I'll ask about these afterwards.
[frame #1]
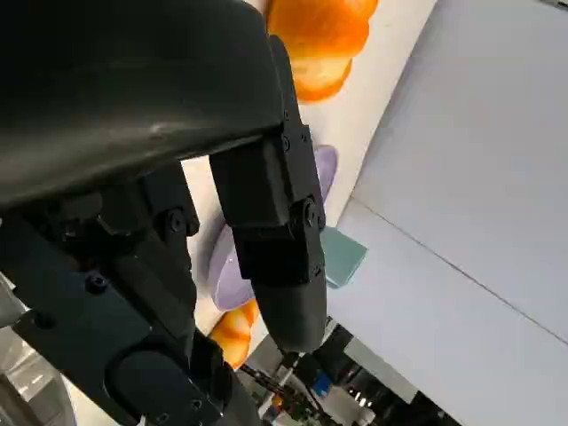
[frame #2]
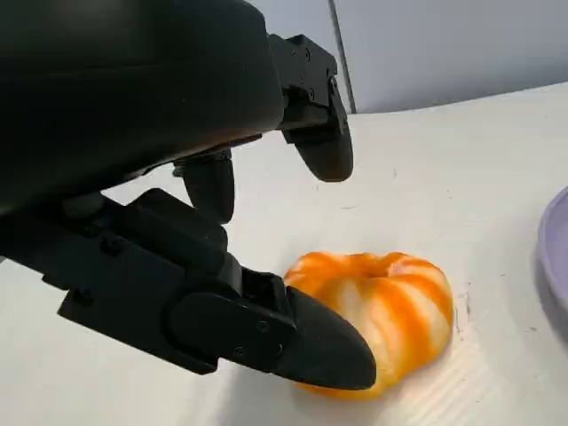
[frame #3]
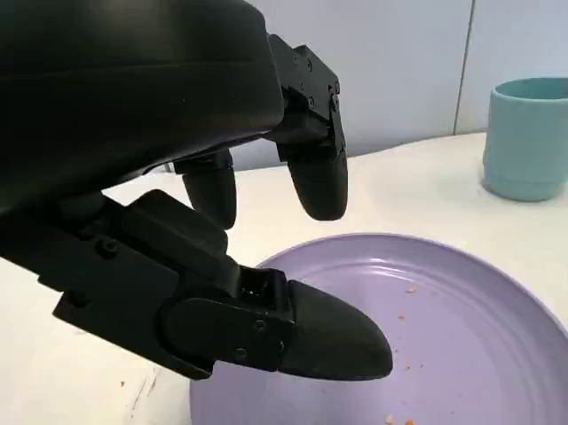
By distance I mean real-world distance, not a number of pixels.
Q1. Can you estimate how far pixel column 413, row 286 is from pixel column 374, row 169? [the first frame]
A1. 259 mm

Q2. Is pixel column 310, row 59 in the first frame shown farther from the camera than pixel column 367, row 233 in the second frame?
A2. Nope

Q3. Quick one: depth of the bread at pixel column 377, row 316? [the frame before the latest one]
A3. 173 mm

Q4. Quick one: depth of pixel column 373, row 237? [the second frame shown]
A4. 284 mm

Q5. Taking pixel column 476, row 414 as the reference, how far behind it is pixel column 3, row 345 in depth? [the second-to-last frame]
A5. 147 mm

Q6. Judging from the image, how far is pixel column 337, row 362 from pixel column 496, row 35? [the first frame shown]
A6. 2088 mm

